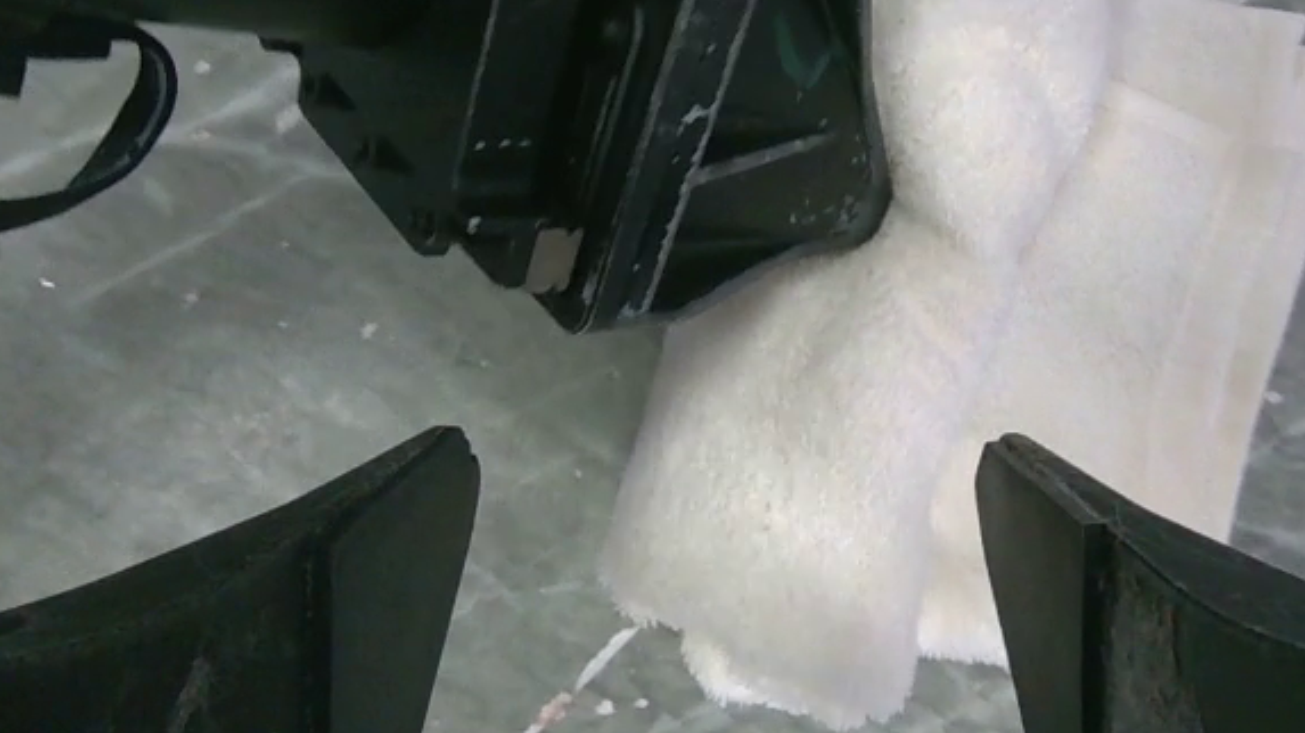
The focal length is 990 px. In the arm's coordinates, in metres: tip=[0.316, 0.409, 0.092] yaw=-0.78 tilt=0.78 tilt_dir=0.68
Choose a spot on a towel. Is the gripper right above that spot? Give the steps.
Towel: pixel (1055, 308)
Going straight down, the gripper lands at: (712, 418)
Gap right in the picture ~ 0.081 m
Gap up in the picture ~ 0.017 m
Picture right, in the arm's axes = (cos(yaw), sin(yaw)) = (cos(-0.78), sin(-0.78)) = (0.711, -0.703)
Picture up, in the arm's axes = (-sin(yaw), cos(yaw)) = (0.703, 0.711)
Move = gap right * picture right + gap up * picture up = 0.081 * (0.711, -0.703) + 0.017 * (0.703, 0.711) = (0.070, -0.045) m
Goal = tip + move = (0.316, 0.409) + (0.070, -0.045) = (0.386, 0.364) m
Length of the move = sqrt(0.070**2 + (-0.045)**2) = 0.083 m
Lined up (within 0.02 m)? 0.083 >= 0.02, so no
